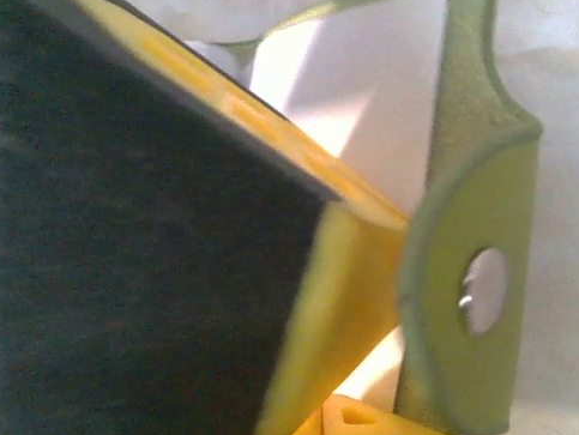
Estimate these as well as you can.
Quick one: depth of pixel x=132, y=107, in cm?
4.0 centimeters or so.

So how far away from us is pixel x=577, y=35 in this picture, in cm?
The depth is 9.7 centimeters.

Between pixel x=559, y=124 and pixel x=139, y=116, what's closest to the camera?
Pixel x=139, y=116 is in front.

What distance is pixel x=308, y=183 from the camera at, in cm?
It's roughly 4.8 centimeters from the lens.

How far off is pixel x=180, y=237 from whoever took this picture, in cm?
4.6 centimeters or so.

